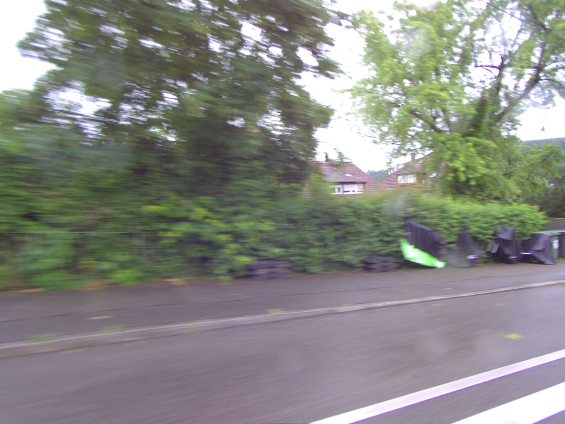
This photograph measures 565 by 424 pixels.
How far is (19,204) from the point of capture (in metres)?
5.74

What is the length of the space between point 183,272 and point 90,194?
2061 mm

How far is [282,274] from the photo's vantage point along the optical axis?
23.5 ft

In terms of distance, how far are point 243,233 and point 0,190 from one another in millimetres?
3959

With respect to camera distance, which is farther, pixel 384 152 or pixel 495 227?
pixel 384 152

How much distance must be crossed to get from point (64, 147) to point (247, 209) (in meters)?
3.33

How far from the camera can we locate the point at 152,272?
6446 millimetres

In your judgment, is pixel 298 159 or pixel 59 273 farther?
pixel 298 159

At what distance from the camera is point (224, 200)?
691cm

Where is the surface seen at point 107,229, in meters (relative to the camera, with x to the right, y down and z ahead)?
(-3.07, 0.29, 6.17)

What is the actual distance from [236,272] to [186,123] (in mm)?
2867

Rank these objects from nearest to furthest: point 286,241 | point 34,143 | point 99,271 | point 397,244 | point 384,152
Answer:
point 34,143, point 99,271, point 286,241, point 397,244, point 384,152

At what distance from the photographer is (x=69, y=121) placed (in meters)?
6.82

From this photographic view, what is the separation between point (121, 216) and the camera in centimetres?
625

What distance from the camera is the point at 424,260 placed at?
8.85 m

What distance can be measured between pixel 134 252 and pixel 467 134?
1369cm

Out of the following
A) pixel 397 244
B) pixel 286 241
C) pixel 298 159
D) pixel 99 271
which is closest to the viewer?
pixel 99 271

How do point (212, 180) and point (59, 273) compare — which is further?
point (212, 180)

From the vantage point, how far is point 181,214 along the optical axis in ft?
21.2

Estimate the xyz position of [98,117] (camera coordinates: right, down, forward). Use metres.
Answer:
(-3.52, -1.73, 6.74)

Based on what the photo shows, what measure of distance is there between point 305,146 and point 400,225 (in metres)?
3.29

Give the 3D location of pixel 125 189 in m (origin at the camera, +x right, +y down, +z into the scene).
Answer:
(-2.82, -0.39, 6.32)

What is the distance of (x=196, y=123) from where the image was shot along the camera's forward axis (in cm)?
629
